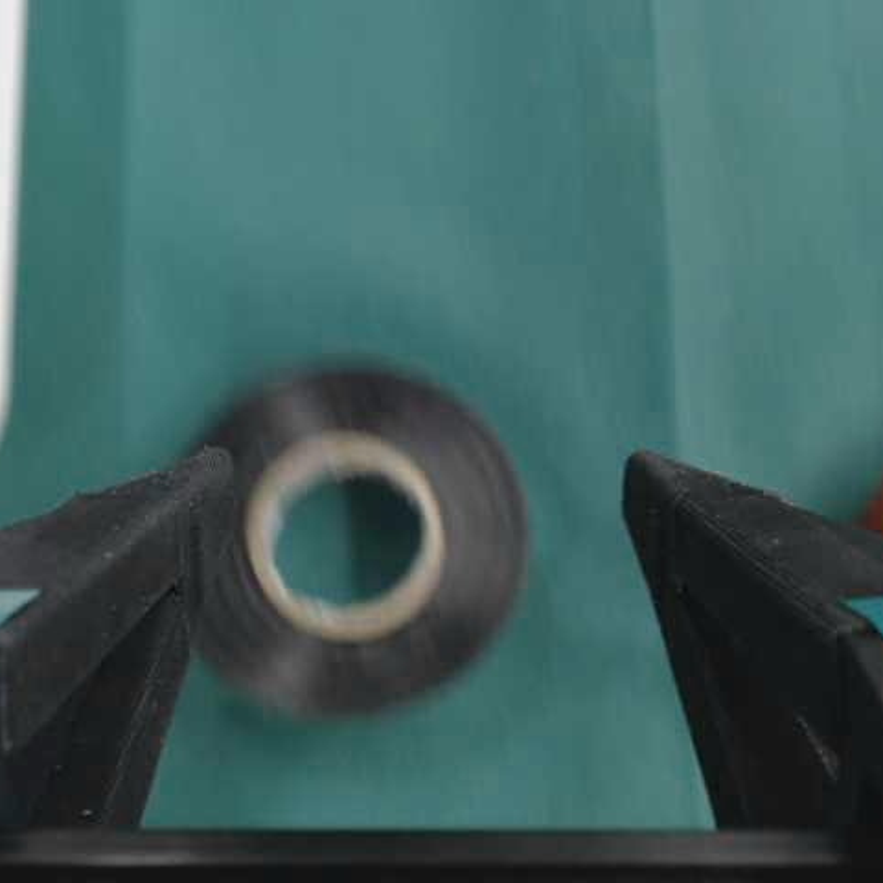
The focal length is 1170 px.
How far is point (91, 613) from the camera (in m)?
0.119
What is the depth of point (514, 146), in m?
0.255
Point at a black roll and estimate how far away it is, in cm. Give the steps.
Position in the image: (309, 657)
Endpoints: (346, 710), (381, 370)
Span in the image = sqrt((381 - 346)**2 + (710 - 370)**2) = 342 px
Real span ~ 6.4 cm
Depth = focal length * real span / span in the image = 1170 * 6.4 / 342 = 21.9 cm
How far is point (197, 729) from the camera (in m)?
0.229
